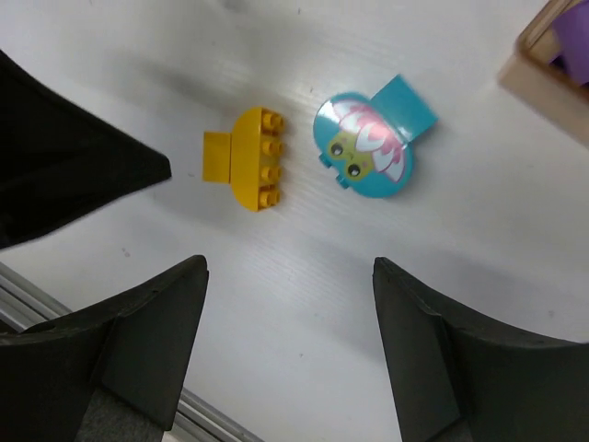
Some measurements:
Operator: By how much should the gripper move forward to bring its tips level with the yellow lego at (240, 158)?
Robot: The axial distance from the jaws to the yellow lego at (240, 158) is 8.8 cm.
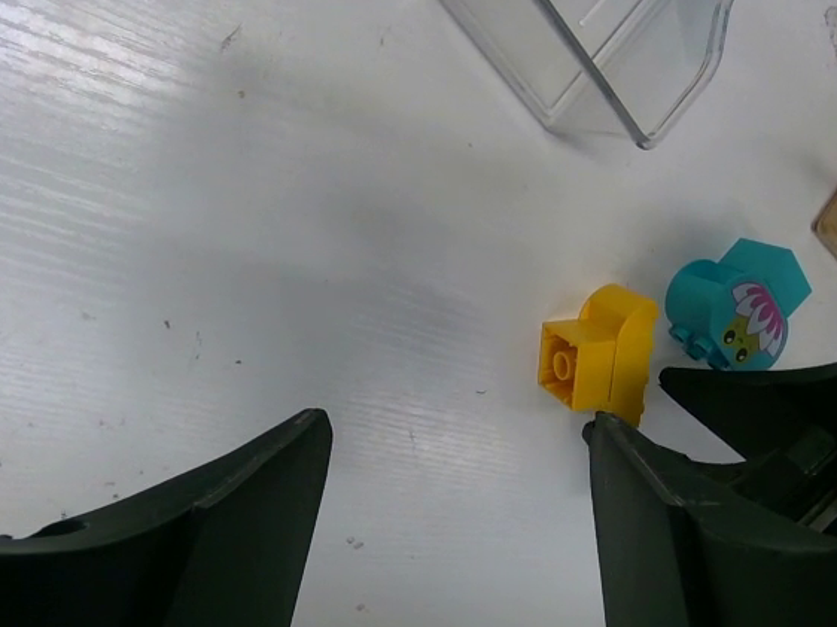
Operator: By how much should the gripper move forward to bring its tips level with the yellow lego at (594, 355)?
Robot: The axial distance from the jaws to the yellow lego at (594, 355) is 8.1 cm.
